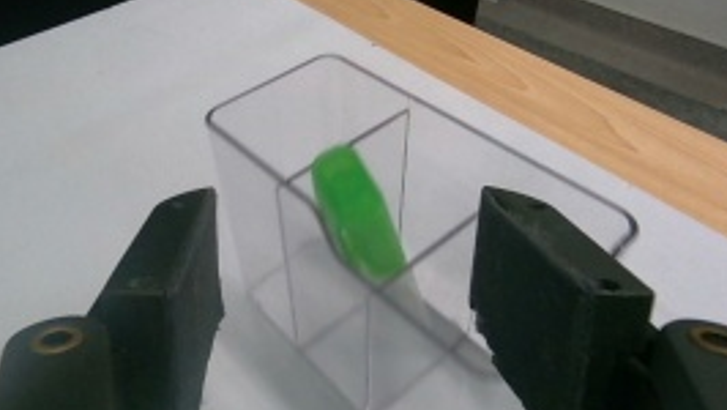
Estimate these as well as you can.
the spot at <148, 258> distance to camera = 7.7 centimeters
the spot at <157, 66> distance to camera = 40.8 centimeters
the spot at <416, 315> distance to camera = 16.4 centimeters
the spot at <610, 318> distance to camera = 7.5 centimeters
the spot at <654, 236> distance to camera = 30.1 centimeters
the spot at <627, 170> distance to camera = 36.3 centimeters
